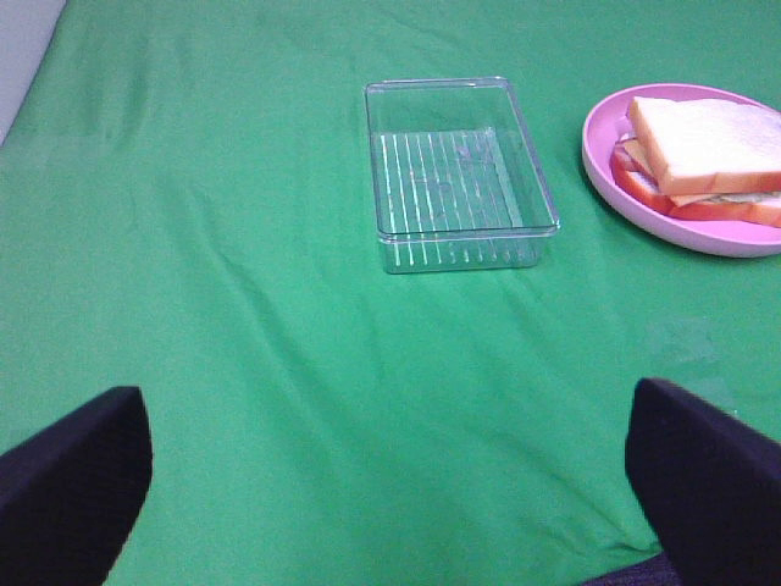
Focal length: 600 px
Sideways, where's the plate @ column 725, row 238 compared to the fingertips (cm)? right 25.6
how far ahead along the gripper direction is the plate @ column 725, row 238
Measure in cm. Number only. 32.6
